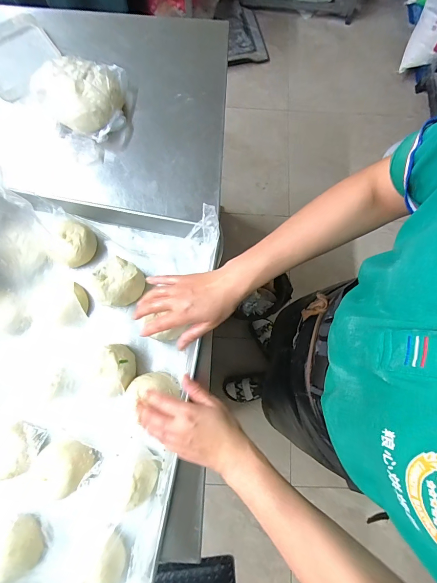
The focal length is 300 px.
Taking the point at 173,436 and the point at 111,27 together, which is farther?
the point at 111,27

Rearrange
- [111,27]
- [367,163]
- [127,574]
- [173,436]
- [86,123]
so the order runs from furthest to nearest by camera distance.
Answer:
[367,163] > [111,27] > [86,123] > [127,574] > [173,436]

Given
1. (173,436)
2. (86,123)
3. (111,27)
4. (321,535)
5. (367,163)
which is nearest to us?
(321,535)

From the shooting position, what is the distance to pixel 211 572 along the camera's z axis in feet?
3.85

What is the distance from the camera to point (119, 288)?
0.47 metres

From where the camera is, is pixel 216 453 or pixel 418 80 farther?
pixel 418 80

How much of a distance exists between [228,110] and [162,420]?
1.71 metres

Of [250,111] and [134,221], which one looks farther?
[250,111]

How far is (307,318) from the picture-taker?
1.489ft

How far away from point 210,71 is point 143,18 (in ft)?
0.71

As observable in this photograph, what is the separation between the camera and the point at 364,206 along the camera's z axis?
35.1 cm

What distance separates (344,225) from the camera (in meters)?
0.37

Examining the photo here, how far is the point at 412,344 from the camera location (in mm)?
199

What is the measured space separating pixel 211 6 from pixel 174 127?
154.5cm

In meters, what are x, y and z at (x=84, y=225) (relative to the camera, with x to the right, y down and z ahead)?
(-0.231, -0.114, 0.514)

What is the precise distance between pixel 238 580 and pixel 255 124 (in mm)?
2109

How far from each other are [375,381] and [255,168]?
1.59m

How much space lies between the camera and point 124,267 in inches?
19.10

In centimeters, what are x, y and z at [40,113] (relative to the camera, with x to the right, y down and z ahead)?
(-32.4, -32.5, 54.5)

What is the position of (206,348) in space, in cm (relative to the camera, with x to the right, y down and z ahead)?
(-1.9, 8.9, 46.6)

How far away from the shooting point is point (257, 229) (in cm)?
145.2

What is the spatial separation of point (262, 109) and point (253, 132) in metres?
0.15

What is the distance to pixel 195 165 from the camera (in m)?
0.58
